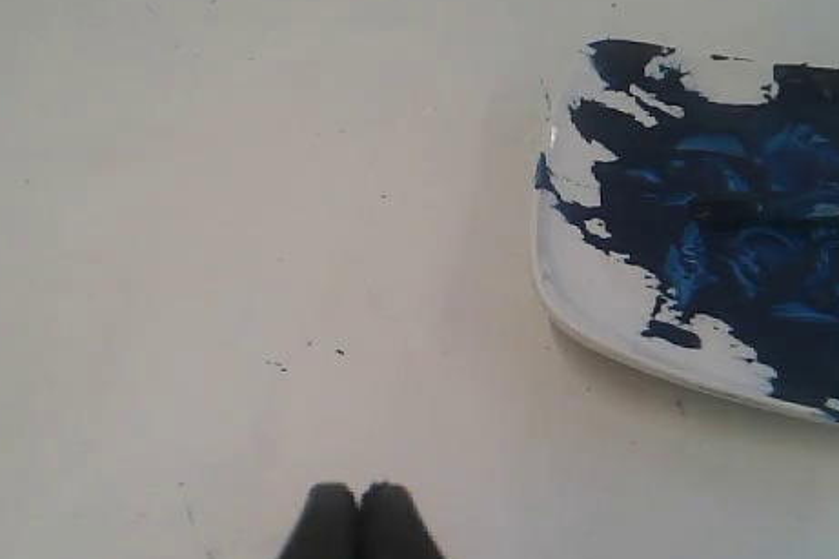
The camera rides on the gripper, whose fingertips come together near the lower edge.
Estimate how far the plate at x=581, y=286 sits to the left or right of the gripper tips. Right 3 inches
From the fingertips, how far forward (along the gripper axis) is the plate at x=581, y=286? 9 inches
